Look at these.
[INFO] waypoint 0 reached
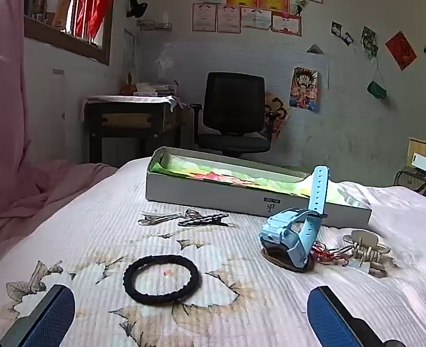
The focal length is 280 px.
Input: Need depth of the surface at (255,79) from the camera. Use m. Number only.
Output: 2.1
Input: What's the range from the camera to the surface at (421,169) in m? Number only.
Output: 1.5
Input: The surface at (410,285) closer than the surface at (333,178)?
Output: Yes.
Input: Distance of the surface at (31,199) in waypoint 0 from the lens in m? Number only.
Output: 0.6
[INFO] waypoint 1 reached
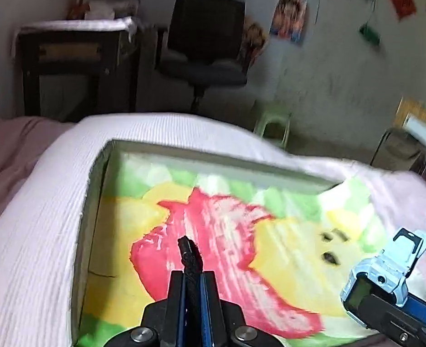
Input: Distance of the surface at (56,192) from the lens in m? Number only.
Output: 0.3
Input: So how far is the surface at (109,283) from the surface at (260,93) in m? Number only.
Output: 2.1
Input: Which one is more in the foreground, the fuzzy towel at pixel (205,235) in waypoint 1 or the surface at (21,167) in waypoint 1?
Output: fuzzy towel at pixel (205,235) in waypoint 1
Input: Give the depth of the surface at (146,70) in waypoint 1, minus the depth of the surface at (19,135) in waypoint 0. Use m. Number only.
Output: 1.3
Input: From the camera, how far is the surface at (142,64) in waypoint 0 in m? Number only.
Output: 2.2
